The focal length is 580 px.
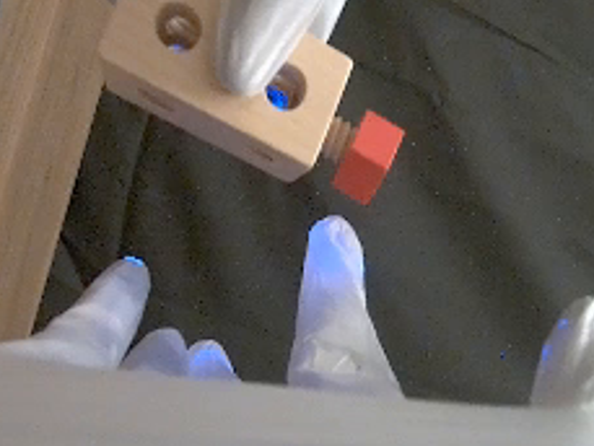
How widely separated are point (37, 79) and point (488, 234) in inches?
18.38

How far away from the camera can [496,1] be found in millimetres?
650

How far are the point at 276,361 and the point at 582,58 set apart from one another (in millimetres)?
456

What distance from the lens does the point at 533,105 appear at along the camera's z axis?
0.66 m

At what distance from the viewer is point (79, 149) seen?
552 millimetres

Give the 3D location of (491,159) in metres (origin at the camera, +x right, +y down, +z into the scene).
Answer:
(0.212, -0.061, 0.647)

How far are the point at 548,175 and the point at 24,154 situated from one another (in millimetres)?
530

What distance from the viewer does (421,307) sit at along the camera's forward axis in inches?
24.91

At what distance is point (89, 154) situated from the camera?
1.895ft

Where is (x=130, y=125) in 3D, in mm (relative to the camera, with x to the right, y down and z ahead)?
(-163, -85, 584)

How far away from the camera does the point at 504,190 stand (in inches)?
25.55

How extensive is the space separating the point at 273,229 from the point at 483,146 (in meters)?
0.24

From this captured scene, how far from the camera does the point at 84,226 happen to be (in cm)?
57.7

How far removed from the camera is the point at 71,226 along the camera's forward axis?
0.58 metres

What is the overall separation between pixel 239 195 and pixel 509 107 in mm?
307

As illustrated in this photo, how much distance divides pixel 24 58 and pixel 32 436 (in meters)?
0.36

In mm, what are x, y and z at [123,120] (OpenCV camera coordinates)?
(-170, -90, 583)

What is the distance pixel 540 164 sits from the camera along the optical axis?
25.86 inches
